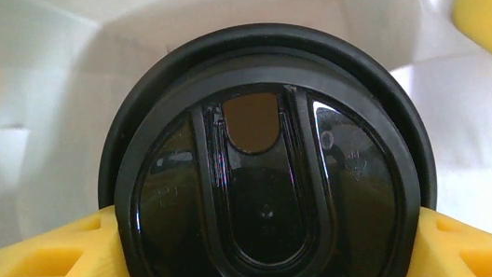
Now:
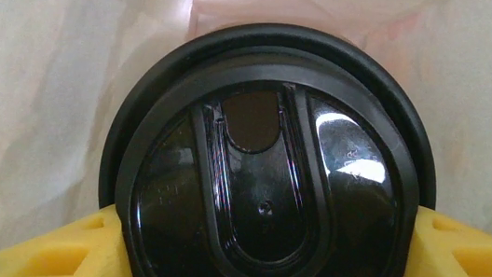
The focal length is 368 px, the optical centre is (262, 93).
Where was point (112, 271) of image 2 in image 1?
on the gripper
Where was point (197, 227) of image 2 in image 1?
moved
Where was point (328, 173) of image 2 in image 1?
moved
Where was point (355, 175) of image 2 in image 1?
moved
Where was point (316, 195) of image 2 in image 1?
moved
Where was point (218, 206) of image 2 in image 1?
moved
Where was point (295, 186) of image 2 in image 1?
moved
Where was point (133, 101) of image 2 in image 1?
on the gripper
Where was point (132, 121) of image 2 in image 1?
on the gripper
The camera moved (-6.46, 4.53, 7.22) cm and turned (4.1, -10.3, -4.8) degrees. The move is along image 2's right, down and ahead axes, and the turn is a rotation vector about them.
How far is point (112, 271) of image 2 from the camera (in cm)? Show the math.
Match in image 1: it moves with the camera, so can't triangulate
Estimated depth ≈ 7.5 cm
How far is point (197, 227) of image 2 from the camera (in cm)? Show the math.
Match in image 1: it moved, so can't triangulate
Estimated depth ≈ 8.0 cm
